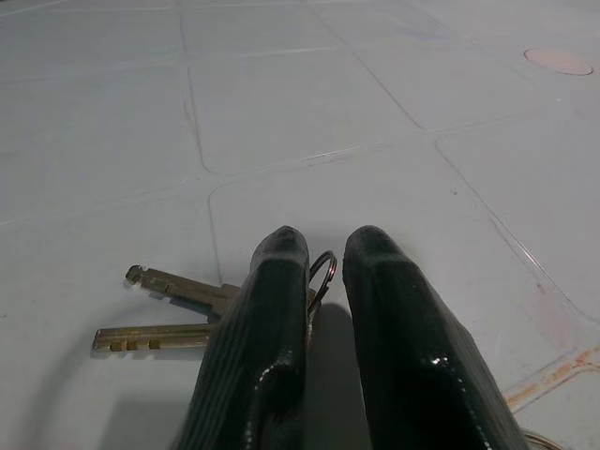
[request] How far is the spot at pixel [382, 217] from where the picture was taken?
1: 0.135 metres
2: 0.280 metres
[reply] 1
[request] How far off is the spot at pixel [169, 195] from whoever took this picture?
1: 0.074 metres
2: 0.134 metres
3: 0.040 metres
[reply] 2
[request] The spot at pixel [543, 369] and the spot at pixel [495, 85]: distance?
1: 0.102 metres
2: 0.177 metres
[reply] 2
